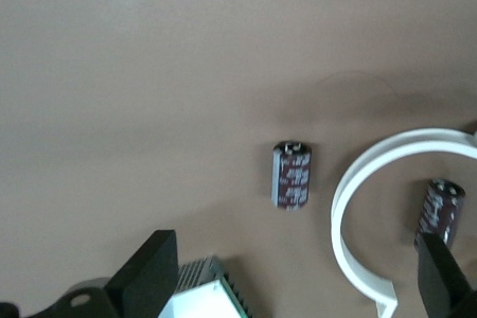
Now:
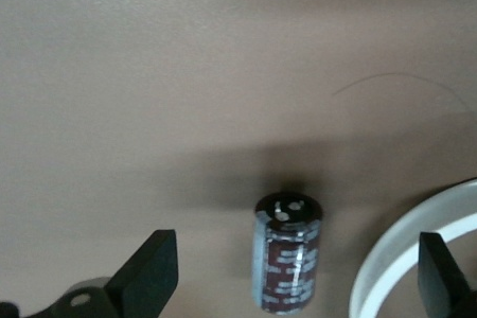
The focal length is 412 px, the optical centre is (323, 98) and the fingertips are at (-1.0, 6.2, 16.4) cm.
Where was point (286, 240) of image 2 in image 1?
[291, 164]
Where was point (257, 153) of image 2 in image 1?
[274, 117]
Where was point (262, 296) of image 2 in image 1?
[277, 197]
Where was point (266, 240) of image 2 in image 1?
[280, 163]
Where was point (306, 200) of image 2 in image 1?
[302, 145]
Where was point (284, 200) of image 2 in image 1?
[290, 144]
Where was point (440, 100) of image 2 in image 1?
[378, 86]
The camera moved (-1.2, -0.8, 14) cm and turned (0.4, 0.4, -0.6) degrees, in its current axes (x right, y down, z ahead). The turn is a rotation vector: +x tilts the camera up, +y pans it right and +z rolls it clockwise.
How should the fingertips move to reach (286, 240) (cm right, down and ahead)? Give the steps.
Match in image 1: (291, 164)
Lens distortion: small
With the camera's turn undone = (291, 164) rotated by (-0.4, -0.4, 0.6) degrees = (287, 167)
Disparity in y = 167 - 240 = -73 px
Pixels from centre = 167 - 98 = 69 px
Depth = (focal length × move down - pixels from centre × move ahead) / disparity = (412 × (-0.8) - 69 × 14) / (-73) = (-329.6 - 966) / (-73) = -1295.6 / (-73) = 17.7 cm
Right of the camera = (x - centre x) × depth / focal length = (286 - 323) × 17.7 / 412 = -1.6 cm
Down from the camera = (y - centre y) × depth / focal length = (240 - 98) × 17.7 / 412 = 6.1 cm
Offset = (right, down, depth) - fingertips = (-1.6, 6.1, 17.7) - (-1.0, 6.2, 16.4) = (-0.6, -0.1, 1.3) cm
Would closing now pinch that exact spot? maybe
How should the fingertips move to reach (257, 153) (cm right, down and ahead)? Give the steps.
Match in image 1: (274, 117)
Lens distortion: small
With the camera's turn undone = (274, 117) rotated by (-0.4, -0.4, 0.6) degrees = (271, 119)
Disparity in y = 119 - 153 = -34 px
Pixels from centre = 119 - 98 = 21 px
Depth = (focal length × move down - pixels from centre × move ahead) / disparity = (412 × (-0.8) - 21 × 14) / (-34) = (-329.6 - 294) / (-34) = -623.6 / (-34) = 18.3 cm
Right of the camera = (x - centre x) × depth / focal length = (257 - 323) × 18.3 / 412 = -2.9 cm
Down from the camera = (y - centre y) × depth / focal length = (153 - 98) × 18.3 / 412 = 2.4 cm
Offset = (right, down, depth) - fingertips = (-2.9, 2.4, 18.3) - (-1.0, 6.2, 16.4) = (-1.9, -3.8, 1.9) cm
Would closing now pinch that exact spot? no
